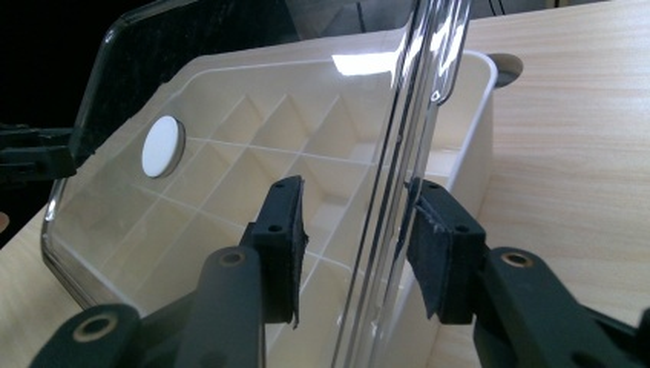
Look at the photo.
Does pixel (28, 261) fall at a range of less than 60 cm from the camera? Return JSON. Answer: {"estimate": true}
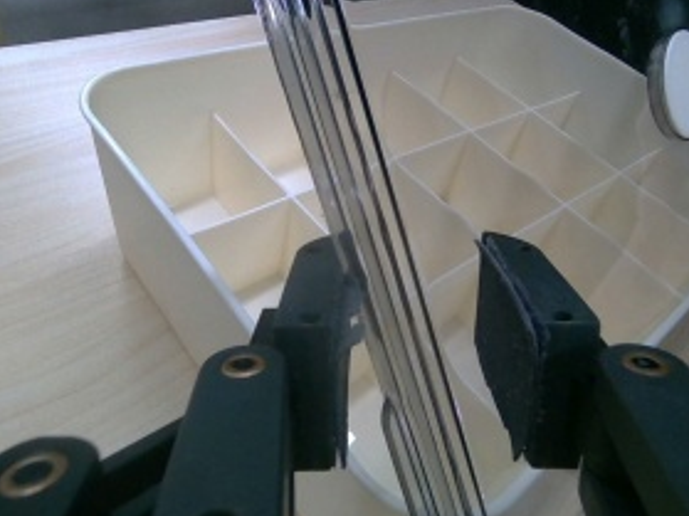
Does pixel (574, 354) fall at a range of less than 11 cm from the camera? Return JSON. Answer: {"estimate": true}
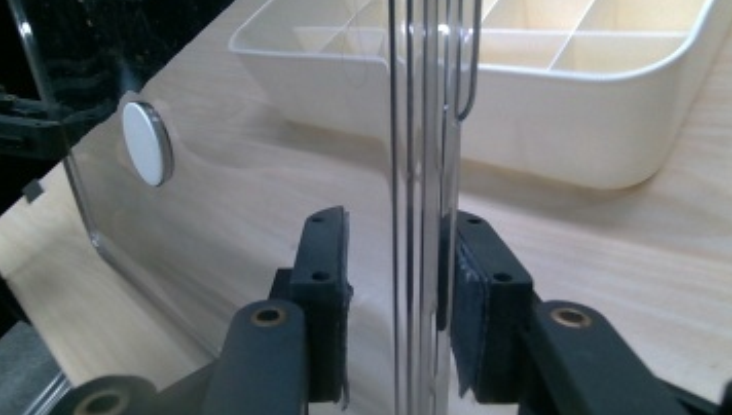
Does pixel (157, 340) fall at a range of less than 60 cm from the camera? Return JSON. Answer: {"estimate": true}
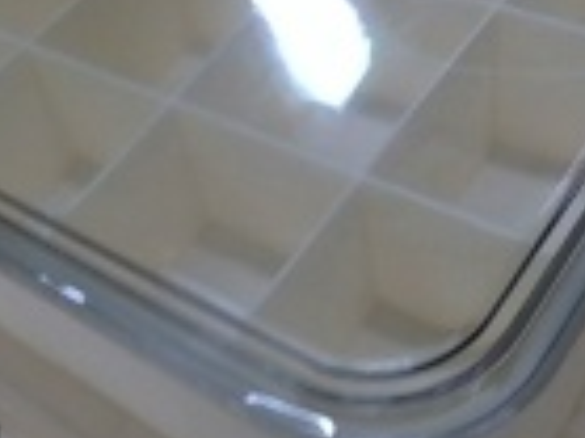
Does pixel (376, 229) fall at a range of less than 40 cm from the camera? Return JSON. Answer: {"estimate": true}
